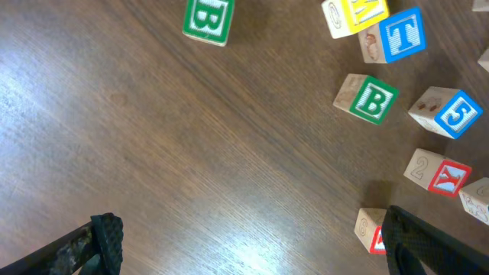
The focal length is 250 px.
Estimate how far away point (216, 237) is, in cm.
25.2
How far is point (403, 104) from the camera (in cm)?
22.3
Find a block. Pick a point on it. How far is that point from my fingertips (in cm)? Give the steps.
Where the fingertips would meet: pixel (242, 225), depth: about 9.5 cm
Block: pixel (209, 12), depth: about 16.6 cm
Forward = object depth - fingertip depth = 16.6 - 9.5 = 7.1 cm
Right of the fingertips: about -2.3 cm
Down from the fingertips: about -11.8 cm
Total distance = sqrt(forward^2 + right^2 + down^2) = sqrt(7.1^2 + (-2.3)^2 + (-11.8)^2) = 14.0 cm
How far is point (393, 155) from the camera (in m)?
0.237
